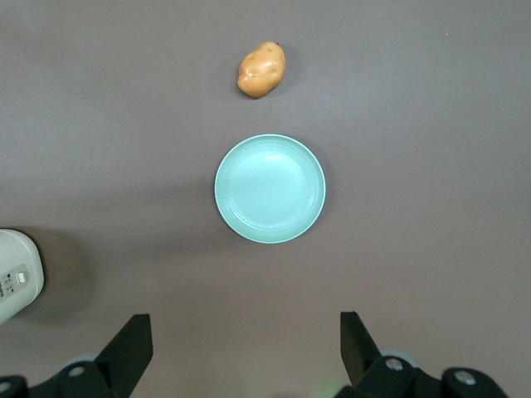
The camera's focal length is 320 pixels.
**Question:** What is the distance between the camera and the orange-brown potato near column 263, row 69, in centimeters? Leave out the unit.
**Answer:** 50.5

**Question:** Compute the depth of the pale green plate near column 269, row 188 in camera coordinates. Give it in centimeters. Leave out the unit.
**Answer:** 58.5

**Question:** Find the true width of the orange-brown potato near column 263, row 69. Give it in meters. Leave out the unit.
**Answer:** 0.092

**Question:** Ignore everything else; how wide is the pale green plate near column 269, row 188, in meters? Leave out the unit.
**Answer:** 0.201

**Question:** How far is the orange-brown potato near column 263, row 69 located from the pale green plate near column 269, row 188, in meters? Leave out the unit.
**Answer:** 0.203

